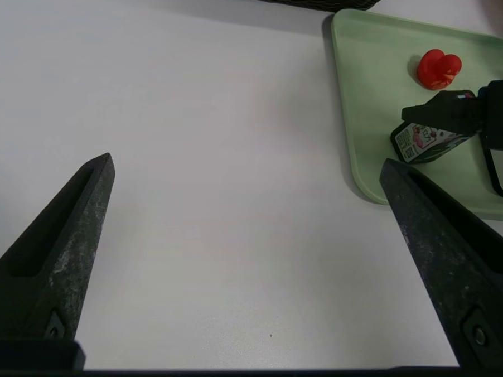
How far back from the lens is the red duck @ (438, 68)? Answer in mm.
~420 mm
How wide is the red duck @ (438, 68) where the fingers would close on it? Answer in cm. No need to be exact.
~5 cm
